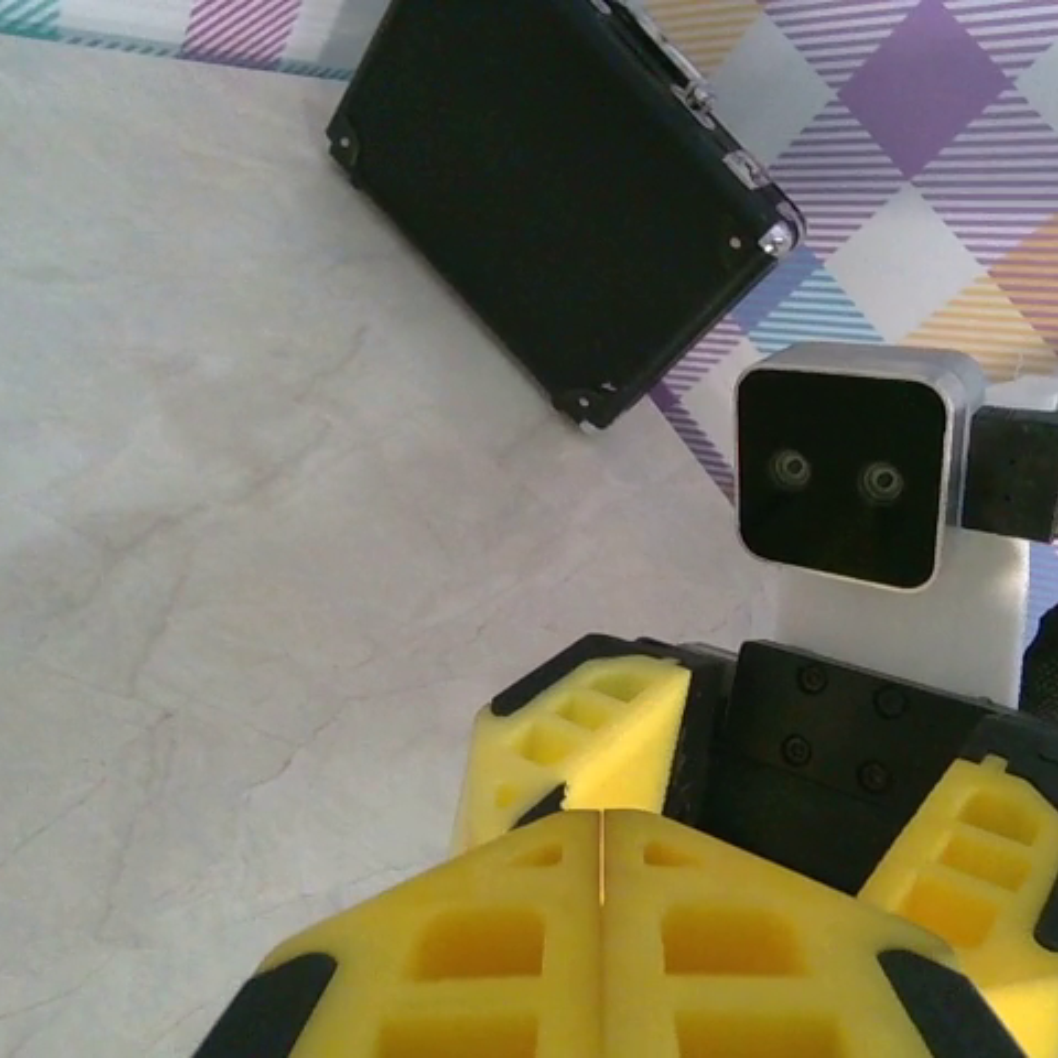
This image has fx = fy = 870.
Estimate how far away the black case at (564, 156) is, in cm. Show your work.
Actual span ≈ 21.6 cm
Edge pixels: (439, 270), (678, 54)
Span in the image = sqrt((678 - 439)^2 + (270 - 54)^2) = 322 px
Depth = focal length * actual span / span in the image = 870 * 21.6 / 322 = 58.4 cm
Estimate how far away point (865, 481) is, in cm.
16.3
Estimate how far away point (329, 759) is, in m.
0.397
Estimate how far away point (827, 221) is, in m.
0.678
